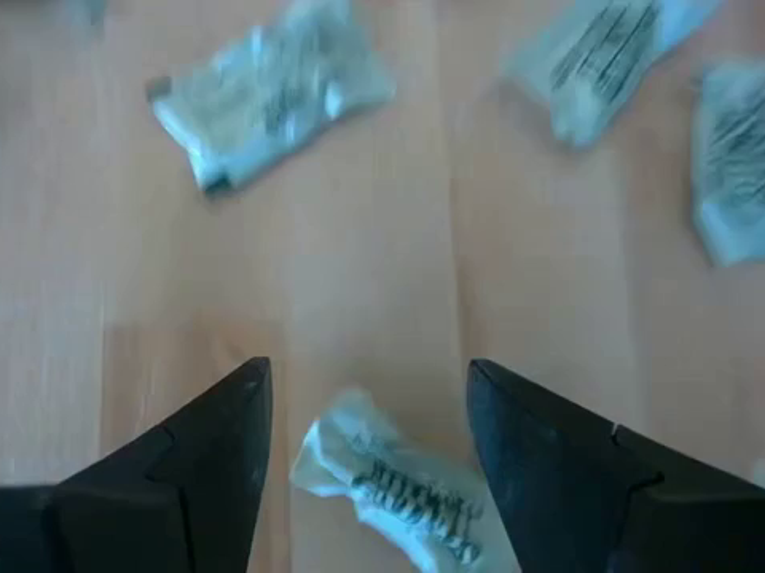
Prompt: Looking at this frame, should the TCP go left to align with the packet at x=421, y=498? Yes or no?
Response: no

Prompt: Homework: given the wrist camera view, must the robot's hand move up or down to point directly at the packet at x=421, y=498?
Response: down

